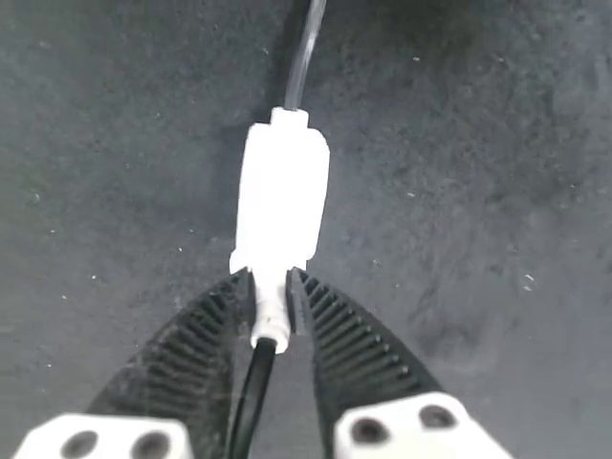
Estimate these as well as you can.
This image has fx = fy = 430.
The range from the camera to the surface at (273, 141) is 5.4 in.
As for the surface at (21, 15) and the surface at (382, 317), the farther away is the surface at (382, 317).
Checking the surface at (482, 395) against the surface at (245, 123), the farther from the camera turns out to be the surface at (482, 395).
